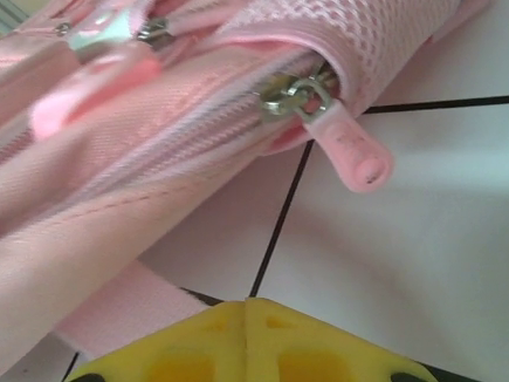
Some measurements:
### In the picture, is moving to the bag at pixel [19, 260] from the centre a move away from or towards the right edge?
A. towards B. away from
B. away from

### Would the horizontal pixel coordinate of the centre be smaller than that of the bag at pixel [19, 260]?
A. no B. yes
A. no

